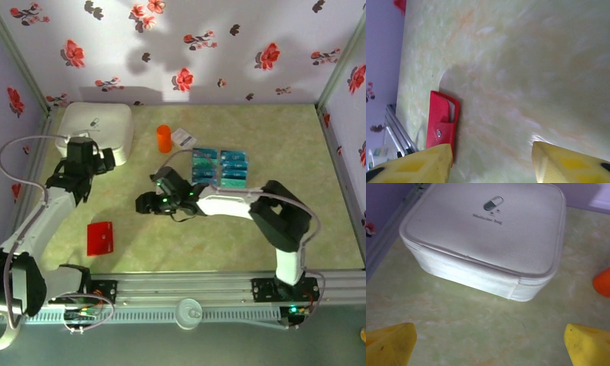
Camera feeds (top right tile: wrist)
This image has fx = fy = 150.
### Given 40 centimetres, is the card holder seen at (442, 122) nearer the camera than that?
yes

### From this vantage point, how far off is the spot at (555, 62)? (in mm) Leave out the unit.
129

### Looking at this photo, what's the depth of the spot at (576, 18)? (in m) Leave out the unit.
0.118

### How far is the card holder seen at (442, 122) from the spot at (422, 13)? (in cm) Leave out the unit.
22.9

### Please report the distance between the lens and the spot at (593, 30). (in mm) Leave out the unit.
110

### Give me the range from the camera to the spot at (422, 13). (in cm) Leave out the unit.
30.1

